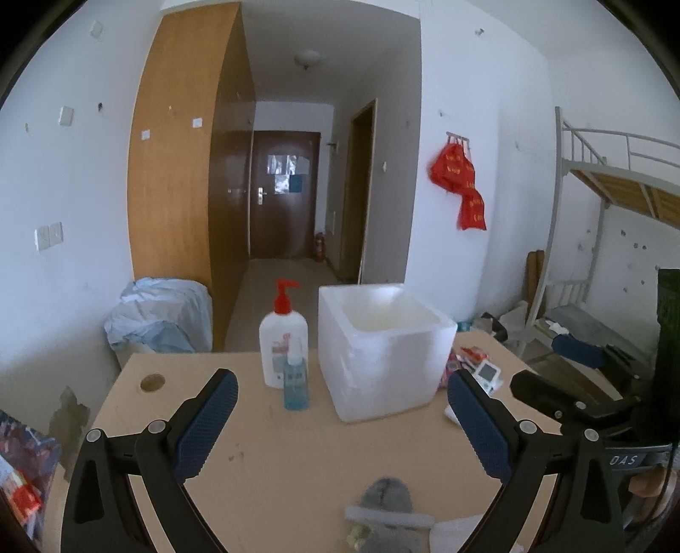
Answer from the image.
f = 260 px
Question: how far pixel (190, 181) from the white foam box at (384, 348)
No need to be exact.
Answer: Somewhere around 1.50 m.

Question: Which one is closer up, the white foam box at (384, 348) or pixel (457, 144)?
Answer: The white foam box at (384, 348), it seems.

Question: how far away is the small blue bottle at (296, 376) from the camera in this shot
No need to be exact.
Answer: 0.38 m from the camera.

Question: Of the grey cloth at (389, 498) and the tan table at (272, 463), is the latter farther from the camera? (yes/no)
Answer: Yes

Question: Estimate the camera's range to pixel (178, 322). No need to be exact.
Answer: Pixel (178, 322) sits about 1.09 m away.

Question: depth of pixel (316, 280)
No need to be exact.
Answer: 3.22 m or so.

